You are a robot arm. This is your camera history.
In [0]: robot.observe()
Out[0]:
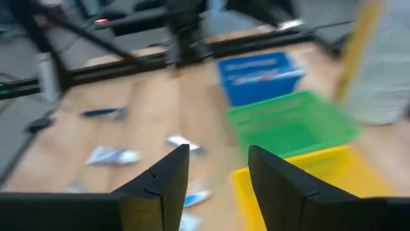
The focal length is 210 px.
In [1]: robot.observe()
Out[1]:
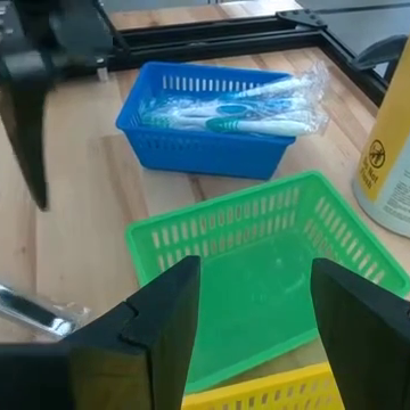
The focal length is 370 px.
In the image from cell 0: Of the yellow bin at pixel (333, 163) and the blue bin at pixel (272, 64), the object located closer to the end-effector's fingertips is the yellow bin.
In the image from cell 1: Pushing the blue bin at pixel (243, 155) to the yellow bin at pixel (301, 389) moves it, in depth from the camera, closer
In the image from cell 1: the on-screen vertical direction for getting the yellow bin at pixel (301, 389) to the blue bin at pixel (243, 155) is up
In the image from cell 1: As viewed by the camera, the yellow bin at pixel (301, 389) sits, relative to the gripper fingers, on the right.
